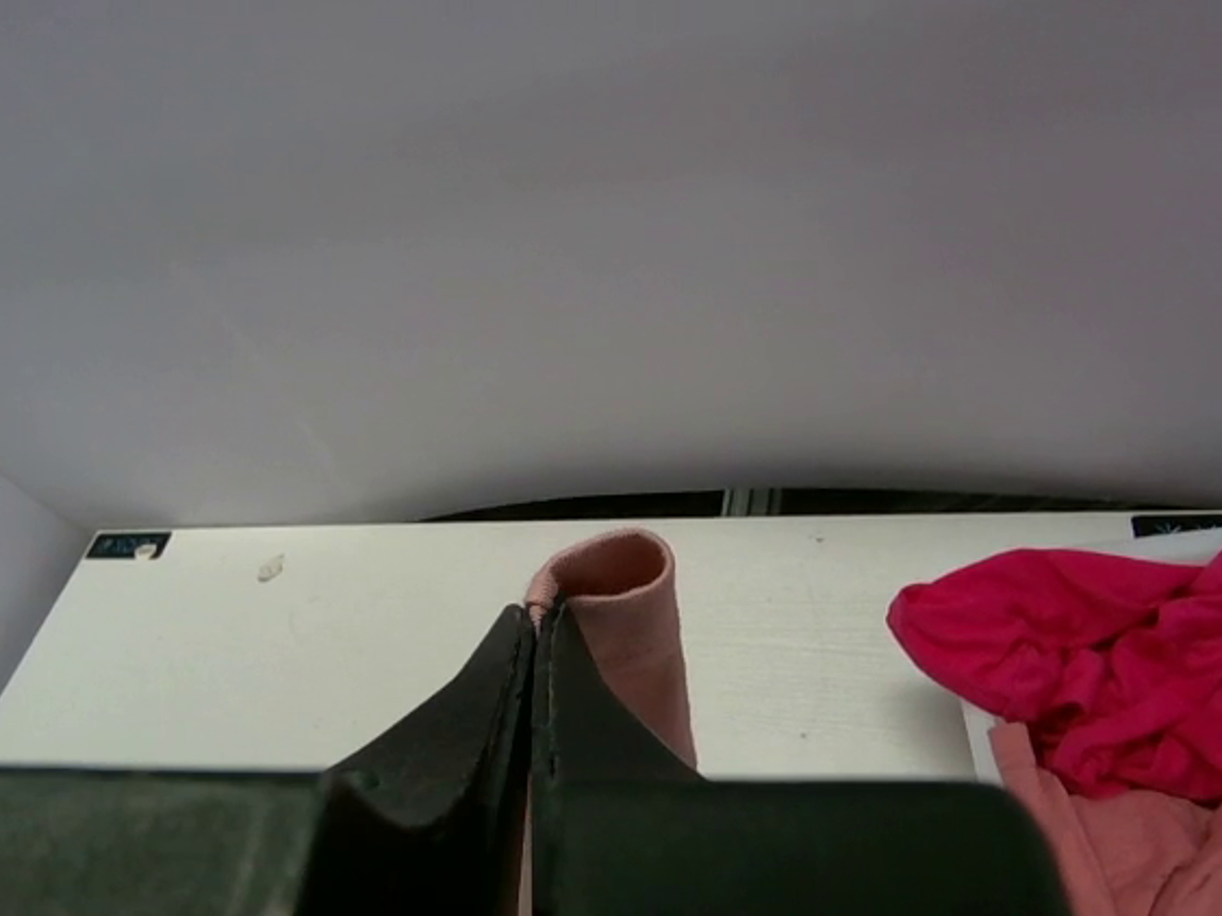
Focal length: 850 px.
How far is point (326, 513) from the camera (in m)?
0.84
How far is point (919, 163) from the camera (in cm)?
44.5
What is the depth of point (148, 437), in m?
0.79
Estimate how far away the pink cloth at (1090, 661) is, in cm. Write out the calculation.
Physical size ≈ 12.6 cm
Opposite edges: (1076, 552), (1107, 793)
Apparent size = √((1107 − 1076)² + (793 − 552)²) = 243 px
Distance = focal length × physical size / apparent size = 850 × 12.6 / 243 = 44.1 cm
